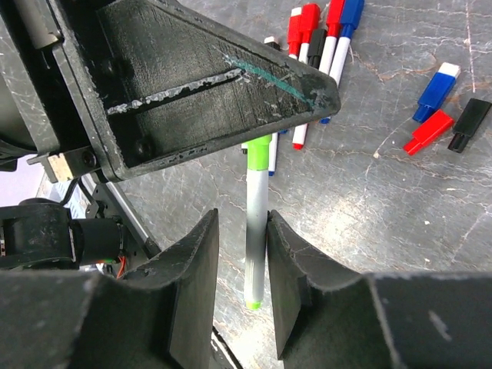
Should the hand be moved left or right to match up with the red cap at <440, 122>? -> Right.
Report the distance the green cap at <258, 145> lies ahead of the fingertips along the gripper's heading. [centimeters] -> 0.6 centimeters.
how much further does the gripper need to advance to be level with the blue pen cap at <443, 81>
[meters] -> 0.097 meters.
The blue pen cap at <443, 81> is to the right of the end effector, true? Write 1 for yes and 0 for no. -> 1
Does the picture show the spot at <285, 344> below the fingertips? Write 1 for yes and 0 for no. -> 1.
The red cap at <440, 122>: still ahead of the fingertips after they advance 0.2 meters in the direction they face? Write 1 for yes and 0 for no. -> 0
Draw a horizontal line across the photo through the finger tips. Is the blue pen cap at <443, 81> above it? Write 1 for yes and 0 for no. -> 1.
